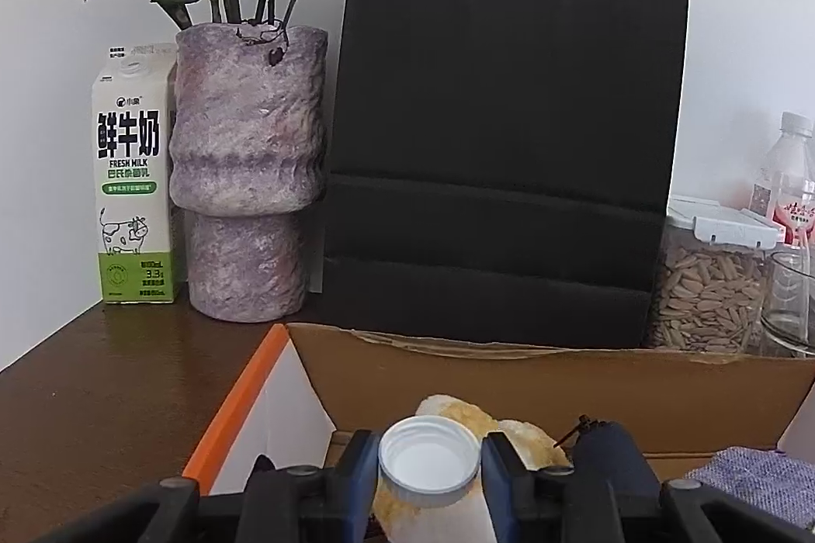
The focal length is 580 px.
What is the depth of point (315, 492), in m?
0.100
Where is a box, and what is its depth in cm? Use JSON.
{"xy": [132, 96], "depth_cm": 42.1}
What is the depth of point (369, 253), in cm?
43.8
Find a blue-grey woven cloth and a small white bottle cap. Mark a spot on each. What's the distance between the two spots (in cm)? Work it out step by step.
Blue-grey woven cloth: pixel (795, 492), depth ≈ 21.2 cm
Small white bottle cap: pixel (429, 457), depth ≈ 13.9 cm
Difference across the image ≈ 17.0 cm
Depth difference = 21.2 − 13.9 = 7.3 cm
Straight-line distance = √(difference across the image² + depth difference²) = √(17.0² + 7.3²) = 18.5 cm
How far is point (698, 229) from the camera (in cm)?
40.6
